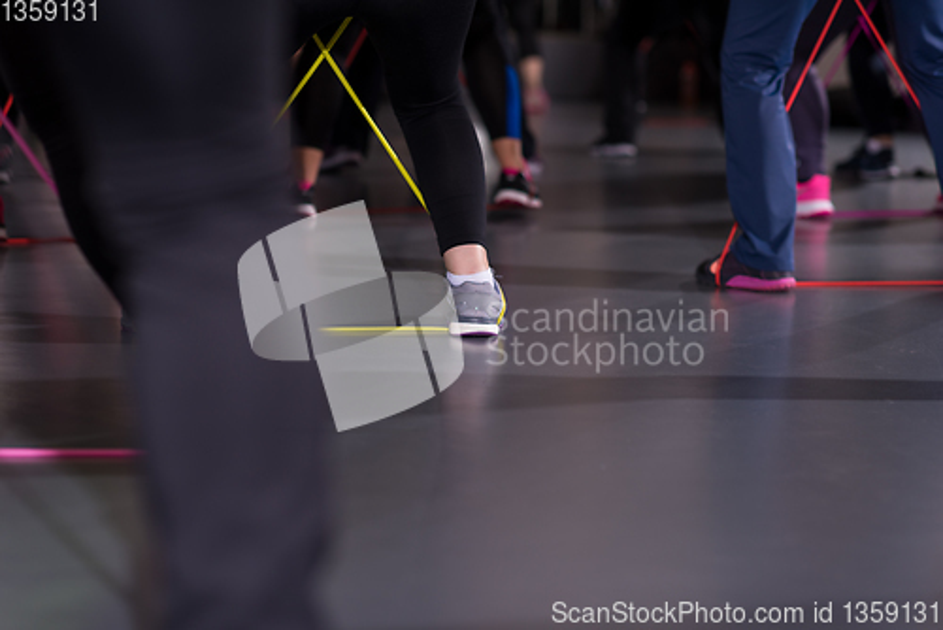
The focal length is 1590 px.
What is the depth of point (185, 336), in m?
2.217
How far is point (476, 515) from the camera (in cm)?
260.6
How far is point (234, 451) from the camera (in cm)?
220.4
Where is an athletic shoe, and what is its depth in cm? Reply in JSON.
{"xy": [744, 276], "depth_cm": 393.0}
